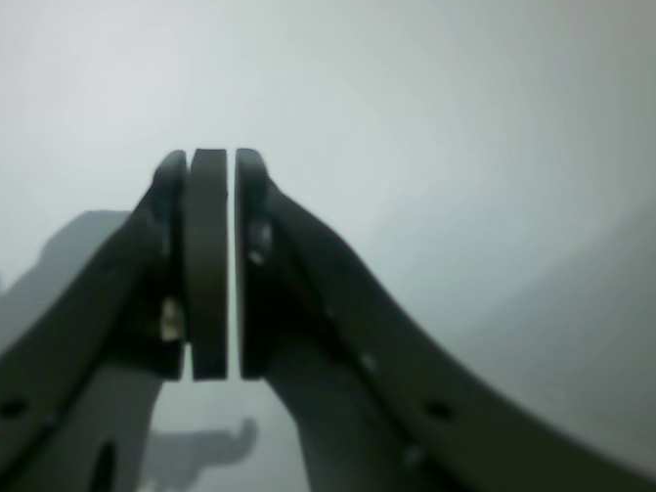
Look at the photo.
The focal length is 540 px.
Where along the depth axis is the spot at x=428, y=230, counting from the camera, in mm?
255
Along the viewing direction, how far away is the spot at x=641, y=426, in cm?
35.3
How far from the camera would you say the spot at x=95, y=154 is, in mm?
172
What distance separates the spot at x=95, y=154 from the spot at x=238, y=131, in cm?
5.3
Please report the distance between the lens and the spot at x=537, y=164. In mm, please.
281
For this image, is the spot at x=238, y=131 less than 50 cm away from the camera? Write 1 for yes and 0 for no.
1
